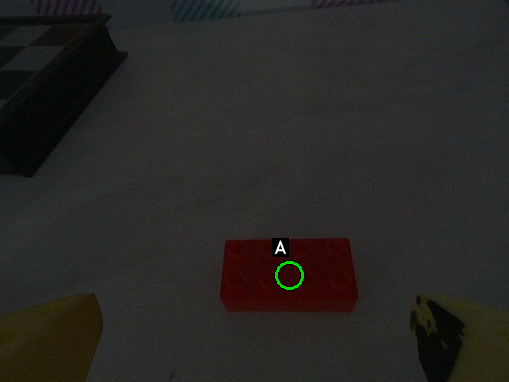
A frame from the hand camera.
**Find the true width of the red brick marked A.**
0.035 m

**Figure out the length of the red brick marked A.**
0.063 m

